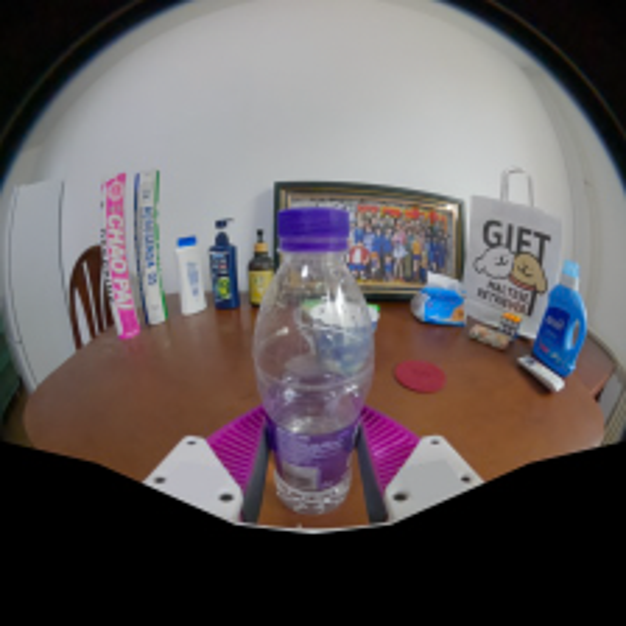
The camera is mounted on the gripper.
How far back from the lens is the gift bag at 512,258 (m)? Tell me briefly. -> The depth is 0.458 m.
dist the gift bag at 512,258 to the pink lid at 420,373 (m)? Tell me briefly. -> My estimate is 0.422 m.
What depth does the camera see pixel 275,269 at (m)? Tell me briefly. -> Estimated at 0.670 m.
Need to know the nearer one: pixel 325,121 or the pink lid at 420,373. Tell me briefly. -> The pink lid at 420,373 is closer to the camera.
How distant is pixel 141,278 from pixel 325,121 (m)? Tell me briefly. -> Roughly 0.704 m in a straight line.
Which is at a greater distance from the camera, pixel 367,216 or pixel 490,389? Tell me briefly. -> Pixel 367,216 is more distant.
